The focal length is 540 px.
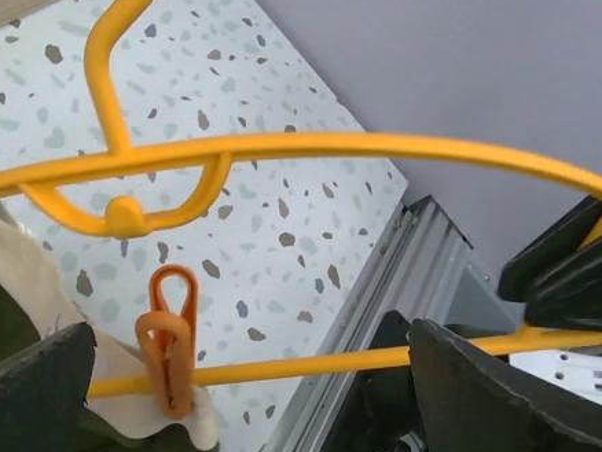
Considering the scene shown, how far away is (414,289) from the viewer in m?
0.644

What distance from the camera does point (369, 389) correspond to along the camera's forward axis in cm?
51.2

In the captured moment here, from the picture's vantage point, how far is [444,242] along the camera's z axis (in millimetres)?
718

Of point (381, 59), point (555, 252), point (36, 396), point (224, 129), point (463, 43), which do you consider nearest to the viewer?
point (36, 396)

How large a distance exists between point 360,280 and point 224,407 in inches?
8.83

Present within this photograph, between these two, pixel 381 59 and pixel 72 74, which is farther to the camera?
pixel 381 59

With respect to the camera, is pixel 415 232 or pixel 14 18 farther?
pixel 415 232

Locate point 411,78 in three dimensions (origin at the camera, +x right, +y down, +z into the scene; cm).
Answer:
(12.9, -17.2, 63.8)

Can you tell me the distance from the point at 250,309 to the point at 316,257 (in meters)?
0.108

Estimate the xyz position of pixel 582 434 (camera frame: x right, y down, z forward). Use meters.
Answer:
(0.038, 0.028, 0.072)

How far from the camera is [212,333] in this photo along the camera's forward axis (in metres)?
0.453

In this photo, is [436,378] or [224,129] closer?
[436,378]

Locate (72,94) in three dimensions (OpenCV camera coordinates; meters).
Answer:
(-0.196, -0.113, 0.452)

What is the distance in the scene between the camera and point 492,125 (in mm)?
628

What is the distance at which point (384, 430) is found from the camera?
501 millimetres

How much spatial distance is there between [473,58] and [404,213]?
0.214 metres

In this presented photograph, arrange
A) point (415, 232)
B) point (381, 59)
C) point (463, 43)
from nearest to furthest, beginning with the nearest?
point (463, 43), point (381, 59), point (415, 232)

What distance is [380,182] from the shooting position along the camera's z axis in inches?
26.90

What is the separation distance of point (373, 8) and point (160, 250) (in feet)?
1.205

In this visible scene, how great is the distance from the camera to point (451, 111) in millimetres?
642

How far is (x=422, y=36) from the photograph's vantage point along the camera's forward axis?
602 millimetres

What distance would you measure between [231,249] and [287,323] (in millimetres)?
89

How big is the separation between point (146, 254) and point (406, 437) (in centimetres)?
29.8
